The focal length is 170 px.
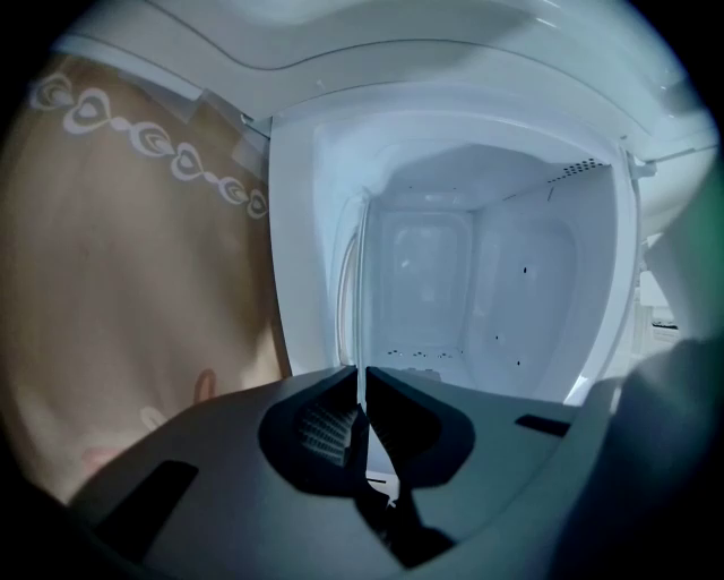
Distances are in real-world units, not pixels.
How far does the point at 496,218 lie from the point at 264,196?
0.28 meters

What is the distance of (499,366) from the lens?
0.19 meters

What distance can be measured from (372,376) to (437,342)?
0.29m

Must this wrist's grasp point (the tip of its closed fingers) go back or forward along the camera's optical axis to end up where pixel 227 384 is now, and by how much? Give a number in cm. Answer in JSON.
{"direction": "back", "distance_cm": 3.7}

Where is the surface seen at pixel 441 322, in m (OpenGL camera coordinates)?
(0.163, -0.072, -0.334)

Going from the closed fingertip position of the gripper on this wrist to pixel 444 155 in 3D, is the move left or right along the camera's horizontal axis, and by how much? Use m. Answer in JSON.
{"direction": "right", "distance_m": 0.064}

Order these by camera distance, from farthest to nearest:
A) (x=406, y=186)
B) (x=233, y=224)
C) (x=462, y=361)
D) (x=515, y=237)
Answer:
(x=462, y=361)
(x=406, y=186)
(x=515, y=237)
(x=233, y=224)

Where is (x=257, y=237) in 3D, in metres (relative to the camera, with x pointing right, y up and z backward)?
(-0.067, 0.032, -0.095)

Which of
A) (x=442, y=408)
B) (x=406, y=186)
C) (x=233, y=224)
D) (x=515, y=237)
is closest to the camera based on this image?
(x=442, y=408)

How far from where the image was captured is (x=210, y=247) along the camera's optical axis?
66mm

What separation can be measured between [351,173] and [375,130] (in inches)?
1.82

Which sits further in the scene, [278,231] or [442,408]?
[278,231]

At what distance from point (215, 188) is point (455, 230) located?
340 millimetres

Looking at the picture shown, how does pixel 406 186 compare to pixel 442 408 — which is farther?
pixel 406 186

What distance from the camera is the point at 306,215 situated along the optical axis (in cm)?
7.6

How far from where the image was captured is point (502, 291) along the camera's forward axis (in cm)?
20.9

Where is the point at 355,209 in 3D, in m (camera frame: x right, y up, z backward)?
(-0.007, 0.075, -0.154)

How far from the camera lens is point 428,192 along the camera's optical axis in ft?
0.76

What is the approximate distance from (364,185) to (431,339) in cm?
31.5

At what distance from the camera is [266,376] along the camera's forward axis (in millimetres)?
103

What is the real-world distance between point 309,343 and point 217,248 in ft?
0.23

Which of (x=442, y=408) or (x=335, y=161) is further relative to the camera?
(x=335, y=161)

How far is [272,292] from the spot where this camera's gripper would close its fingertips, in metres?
0.09

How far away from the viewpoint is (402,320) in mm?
351

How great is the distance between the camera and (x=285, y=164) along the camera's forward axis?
0.07m

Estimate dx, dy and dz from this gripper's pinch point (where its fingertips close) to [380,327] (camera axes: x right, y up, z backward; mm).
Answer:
(28, -30, -241)

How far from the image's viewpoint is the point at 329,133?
0.07 meters
